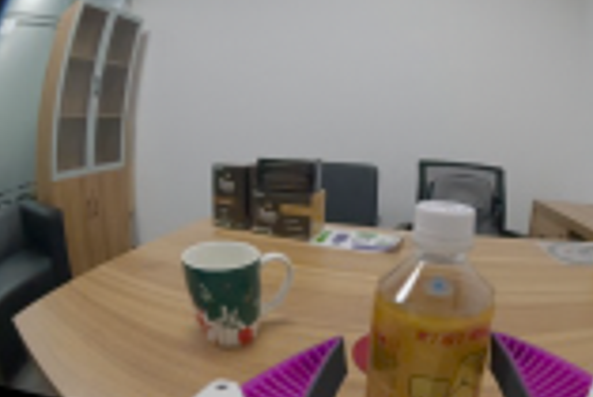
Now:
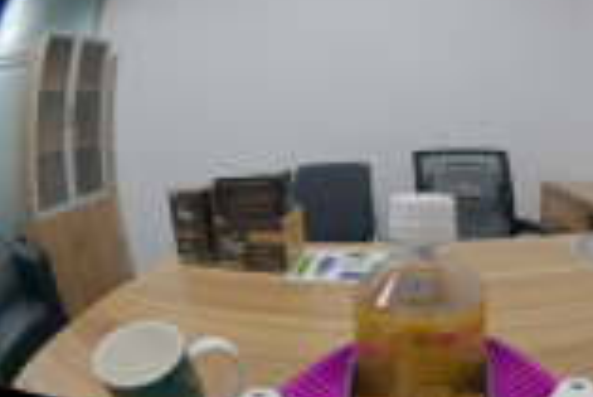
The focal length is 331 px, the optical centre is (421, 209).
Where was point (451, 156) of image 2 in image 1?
[452, 168]
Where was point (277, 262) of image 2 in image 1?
[302, 231]
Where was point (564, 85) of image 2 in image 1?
[564, 112]
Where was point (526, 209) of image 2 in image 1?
[516, 222]
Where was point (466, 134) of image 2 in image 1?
[468, 149]
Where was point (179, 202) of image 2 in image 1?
[223, 174]
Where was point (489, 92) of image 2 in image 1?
[493, 113]
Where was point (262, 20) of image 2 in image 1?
[293, 22]
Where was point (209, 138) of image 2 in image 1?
[231, 125]
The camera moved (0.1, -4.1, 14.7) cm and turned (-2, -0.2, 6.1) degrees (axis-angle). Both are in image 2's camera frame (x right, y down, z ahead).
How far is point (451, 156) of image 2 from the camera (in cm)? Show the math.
Match in image 1: (452, 168)
Lens distortion: small
Without the rotation = (452, 168) rotated by (2, 0.2, -6.1) degrees = (448, 153)
Parallax in x = 448 − 451 = -3 px, too small to triangulate
Depth by eye ≈ 137.3 cm
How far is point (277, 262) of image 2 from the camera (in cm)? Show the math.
Match in image 1: (302, 231)
Lens distortion: too large to triangulate
Depth by eye ≈ 51.0 cm
